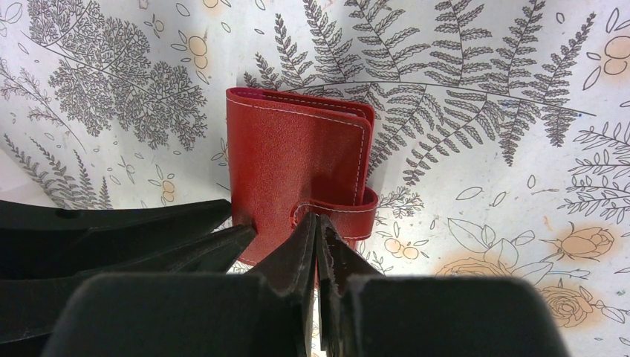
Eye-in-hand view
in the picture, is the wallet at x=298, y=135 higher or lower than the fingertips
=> In the picture, the wallet at x=298, y=135 appears higher than the fingertips.
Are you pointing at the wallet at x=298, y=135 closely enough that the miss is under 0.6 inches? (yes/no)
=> no
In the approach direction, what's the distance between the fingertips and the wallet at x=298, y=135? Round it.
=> Counting only the direction the gripper points, the wallet at x=298, y=135 is ahead of the jaw tips by 0.03 meters.
